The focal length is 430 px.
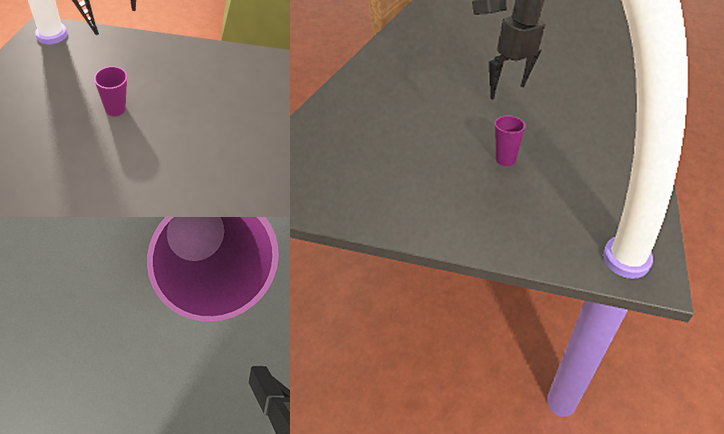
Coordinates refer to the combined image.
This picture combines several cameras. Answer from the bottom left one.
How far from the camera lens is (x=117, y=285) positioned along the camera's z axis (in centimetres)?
33.1

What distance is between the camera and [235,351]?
34.9cm

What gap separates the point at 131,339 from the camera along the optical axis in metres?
0.346

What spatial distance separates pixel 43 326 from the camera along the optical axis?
344 millimetres

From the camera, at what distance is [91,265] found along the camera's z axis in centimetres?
32.5

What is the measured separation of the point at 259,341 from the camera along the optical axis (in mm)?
345

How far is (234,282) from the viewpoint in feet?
0.855

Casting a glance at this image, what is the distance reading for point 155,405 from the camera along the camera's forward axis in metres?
0.368
